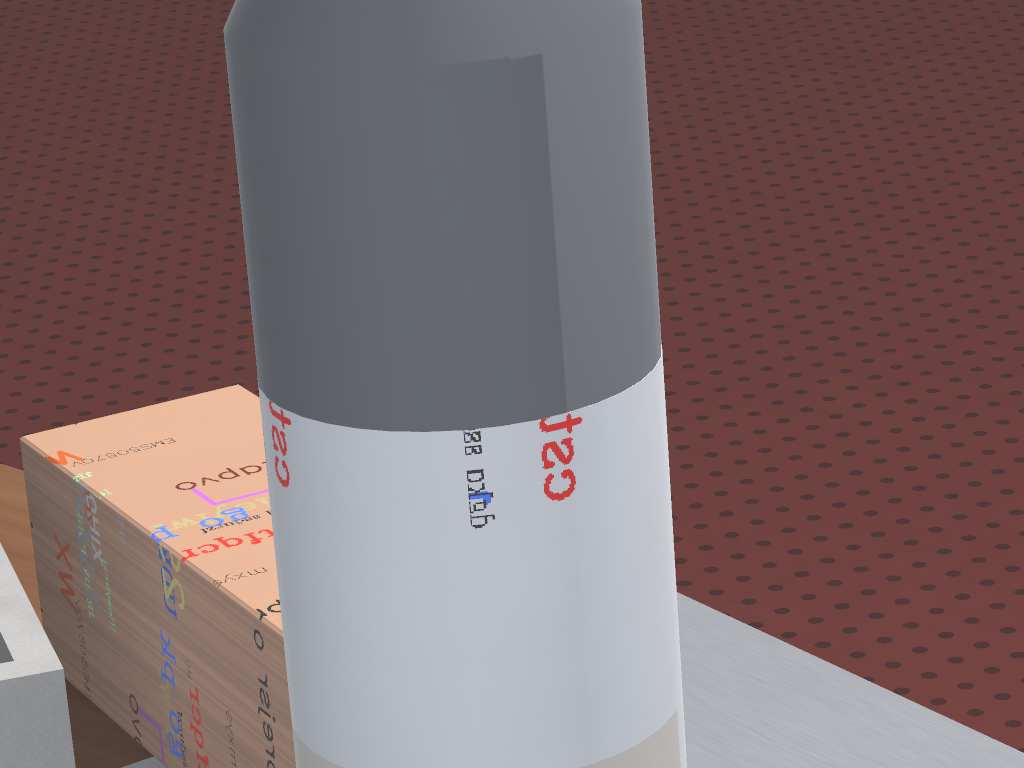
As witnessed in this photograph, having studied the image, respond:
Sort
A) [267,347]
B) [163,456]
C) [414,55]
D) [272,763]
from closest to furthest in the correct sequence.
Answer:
[414,55], [267,347], [272,763], [163,456]

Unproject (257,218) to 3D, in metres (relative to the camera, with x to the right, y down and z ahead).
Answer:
(-0.053, -0.035, 0.751)

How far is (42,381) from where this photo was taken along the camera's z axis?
372.4 cm

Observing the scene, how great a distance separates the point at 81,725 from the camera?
3.263 feet

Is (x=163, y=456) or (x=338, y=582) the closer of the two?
(x=338, y=582)

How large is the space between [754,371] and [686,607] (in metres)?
2.569

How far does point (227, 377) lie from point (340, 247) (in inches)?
117.02

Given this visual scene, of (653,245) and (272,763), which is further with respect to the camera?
(272,763)

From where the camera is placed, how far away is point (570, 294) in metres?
0.740

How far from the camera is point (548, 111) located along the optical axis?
2.379 feet

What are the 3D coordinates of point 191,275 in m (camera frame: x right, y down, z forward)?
(-0.359, -0.122, 4.032)

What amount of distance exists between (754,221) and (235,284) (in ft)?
1.942

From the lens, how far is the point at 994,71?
4.613 meters

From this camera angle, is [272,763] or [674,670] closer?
[674,670]

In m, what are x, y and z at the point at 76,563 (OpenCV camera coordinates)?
(-0.120, 0.049, 0.988)

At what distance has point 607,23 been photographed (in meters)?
0.733

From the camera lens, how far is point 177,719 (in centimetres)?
94.3

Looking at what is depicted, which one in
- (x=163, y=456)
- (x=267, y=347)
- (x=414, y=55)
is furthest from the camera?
(x=163, y=456)

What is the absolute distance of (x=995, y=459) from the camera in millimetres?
3325

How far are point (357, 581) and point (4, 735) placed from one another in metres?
0.125

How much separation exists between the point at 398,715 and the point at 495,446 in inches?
2.59

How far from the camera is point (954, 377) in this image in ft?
11.619

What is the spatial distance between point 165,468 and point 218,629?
8.6 centimetres
